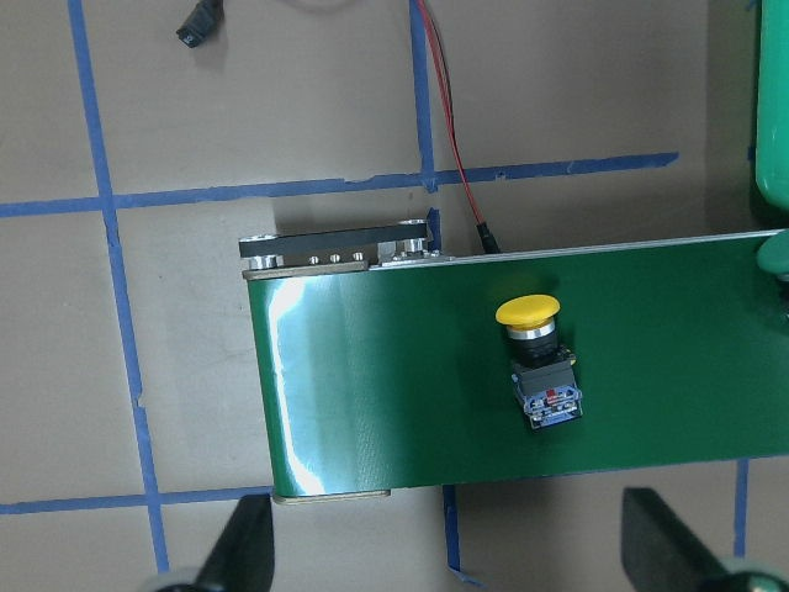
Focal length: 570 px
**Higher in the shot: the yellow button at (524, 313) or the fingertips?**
the yellow button at (524, 313)

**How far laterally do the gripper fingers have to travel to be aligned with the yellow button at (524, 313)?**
6.3 centimetres to the right

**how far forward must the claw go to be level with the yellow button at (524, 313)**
around 19.4 centimetres

